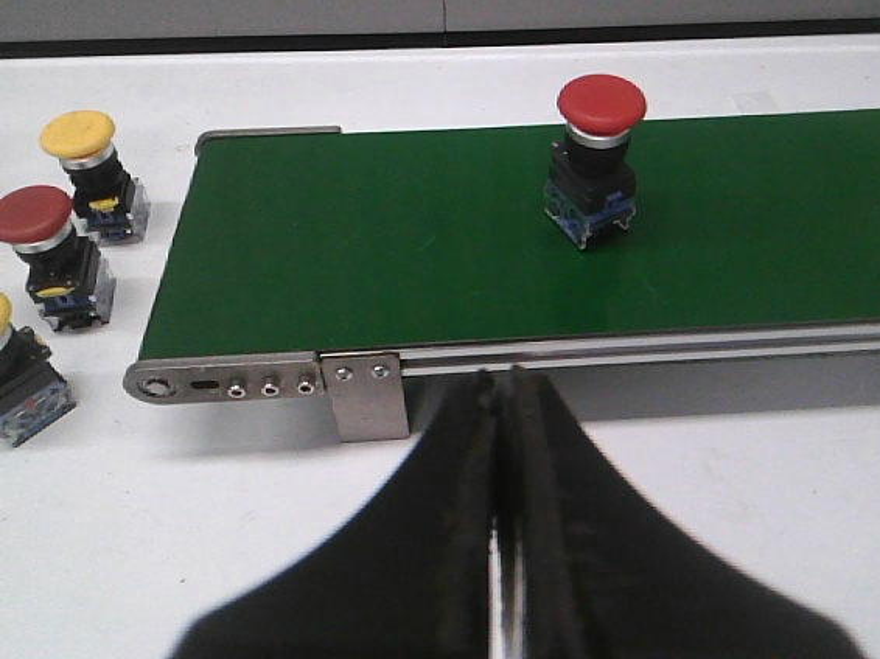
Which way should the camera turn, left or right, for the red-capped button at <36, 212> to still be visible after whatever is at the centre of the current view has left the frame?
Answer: left
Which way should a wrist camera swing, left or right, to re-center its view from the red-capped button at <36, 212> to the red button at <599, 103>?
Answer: right
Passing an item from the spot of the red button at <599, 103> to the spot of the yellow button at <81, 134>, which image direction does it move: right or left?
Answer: left
